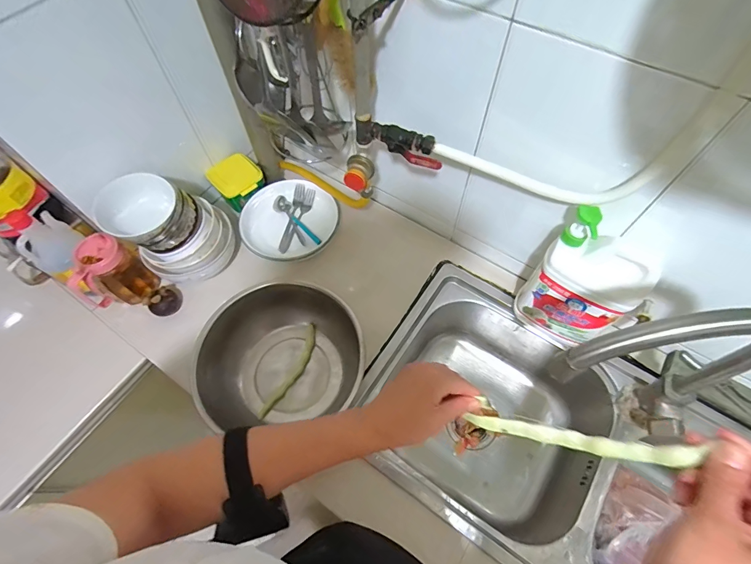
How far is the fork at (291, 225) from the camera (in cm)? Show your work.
Opposite edges: (303, 185), (284, 253)
Real size ≈ 15.3 cm
Size in the image = √((303 − 284)² + (253 − 185)²) = 71 px
Focal length ≈ 390 px
Depth = focal length × real size / size in the image = 390 × 15.3 / 71 = 84.0 cm
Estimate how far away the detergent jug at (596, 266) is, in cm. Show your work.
Opposite edges: (600, 208), (522, 321)
Real size ≈ 21.6 cm
Size in the image = √((600 − 522)² + (321 − 208)²) = 137 px
Depth = focal length × real size / size in the image = 390 × 21.6 / 137 = 61.5 cm
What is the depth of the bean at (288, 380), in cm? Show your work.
Opposite edges: (315, 326), (262, 420)
Real size ≈ 19.6 cm
Size in the image = √((315 − 262)² + (420 − 326)²) = 108 px
Depth = focal length × real size / size in the image = 390 × 19.6 / 108 = 70.8 cm
